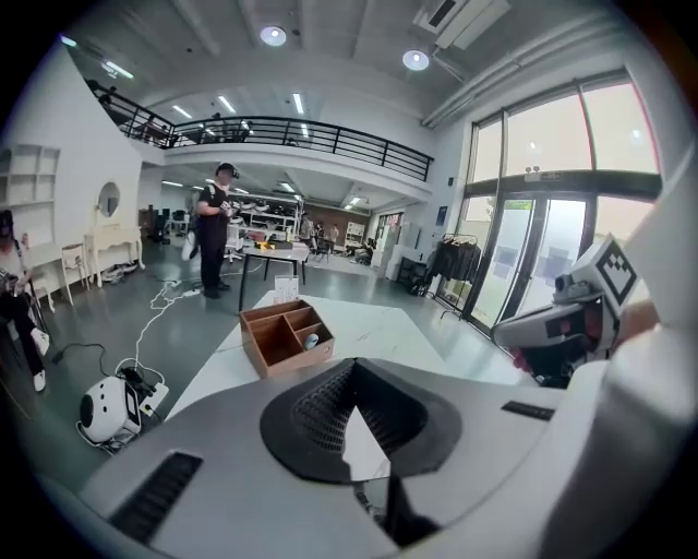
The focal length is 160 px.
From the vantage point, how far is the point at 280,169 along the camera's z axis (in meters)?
3.673

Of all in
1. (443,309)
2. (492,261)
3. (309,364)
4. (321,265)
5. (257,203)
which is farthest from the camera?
(321,265)

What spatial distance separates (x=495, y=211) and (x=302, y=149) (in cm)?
418.0

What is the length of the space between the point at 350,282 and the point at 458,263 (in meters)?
2.258

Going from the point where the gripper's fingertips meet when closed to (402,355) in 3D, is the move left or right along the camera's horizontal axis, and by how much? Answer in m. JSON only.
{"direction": "right", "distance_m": 0.164}

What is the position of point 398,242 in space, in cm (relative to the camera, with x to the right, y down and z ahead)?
(143.1, -105.3, 483.7)

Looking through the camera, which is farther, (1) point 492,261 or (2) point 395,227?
(2) point 395,227

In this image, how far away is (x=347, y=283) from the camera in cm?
362.8

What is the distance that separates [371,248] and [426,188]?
101.61 inches

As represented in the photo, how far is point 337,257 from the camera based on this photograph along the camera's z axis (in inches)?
229.35

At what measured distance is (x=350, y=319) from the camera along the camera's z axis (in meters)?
0.674

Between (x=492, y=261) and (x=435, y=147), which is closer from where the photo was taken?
(x=492, y=261)

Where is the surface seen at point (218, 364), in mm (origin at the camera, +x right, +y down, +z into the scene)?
(-324, 212, 312)

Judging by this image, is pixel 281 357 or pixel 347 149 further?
pixel 347 149

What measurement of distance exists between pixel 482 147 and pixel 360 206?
3964 mm

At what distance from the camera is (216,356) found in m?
0.329

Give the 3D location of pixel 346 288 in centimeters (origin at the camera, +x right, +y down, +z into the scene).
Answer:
(-10.3, 22.5, 330.7)

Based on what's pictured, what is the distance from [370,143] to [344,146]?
0.664 metres

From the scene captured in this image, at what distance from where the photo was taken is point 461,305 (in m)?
2.977

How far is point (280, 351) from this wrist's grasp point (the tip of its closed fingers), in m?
0.386

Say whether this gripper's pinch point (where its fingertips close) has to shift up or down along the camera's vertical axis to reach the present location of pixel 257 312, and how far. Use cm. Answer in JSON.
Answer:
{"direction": "down", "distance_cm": 3.9}

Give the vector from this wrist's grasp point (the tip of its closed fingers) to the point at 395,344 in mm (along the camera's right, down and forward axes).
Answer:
(150, 188, 450)

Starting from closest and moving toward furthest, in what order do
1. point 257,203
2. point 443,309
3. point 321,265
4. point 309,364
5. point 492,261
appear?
1. point 309,364
2. point 492,261
3. point 443,309
4. point 257,203
5. point 321,265

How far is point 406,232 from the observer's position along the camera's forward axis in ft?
14.876

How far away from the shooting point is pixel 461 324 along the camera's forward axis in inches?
101.98

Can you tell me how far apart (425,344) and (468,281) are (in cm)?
274.0

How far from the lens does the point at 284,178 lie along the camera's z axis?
172.43 inches
